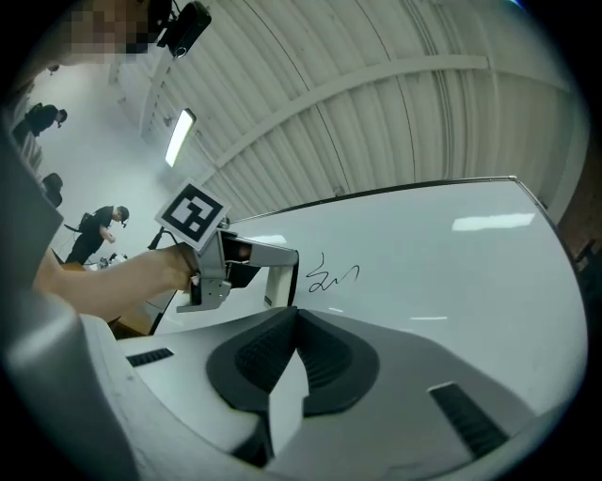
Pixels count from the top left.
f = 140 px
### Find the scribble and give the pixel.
(336, 281)

